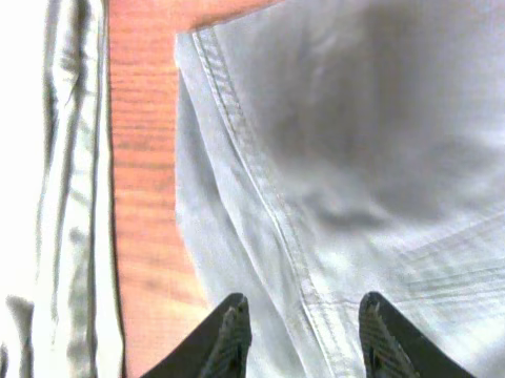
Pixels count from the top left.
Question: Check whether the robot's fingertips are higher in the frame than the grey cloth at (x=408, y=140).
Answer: no

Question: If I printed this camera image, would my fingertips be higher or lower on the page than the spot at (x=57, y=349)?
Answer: higher

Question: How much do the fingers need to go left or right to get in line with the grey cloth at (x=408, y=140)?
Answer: 56 mm right

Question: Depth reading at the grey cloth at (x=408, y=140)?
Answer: 181 mm

